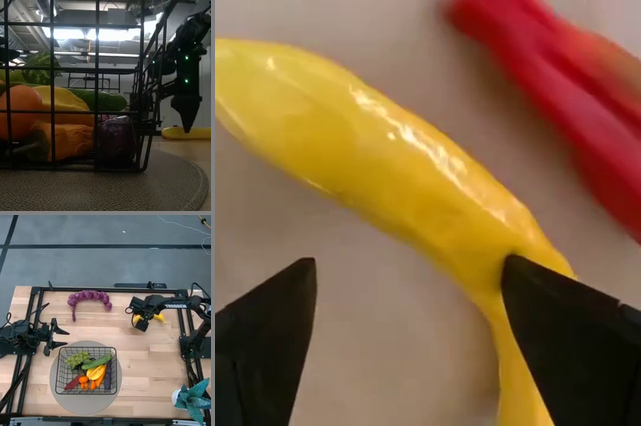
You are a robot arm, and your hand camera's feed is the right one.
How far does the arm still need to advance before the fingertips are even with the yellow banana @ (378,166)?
1 cm
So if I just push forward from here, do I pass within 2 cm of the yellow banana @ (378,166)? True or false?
False
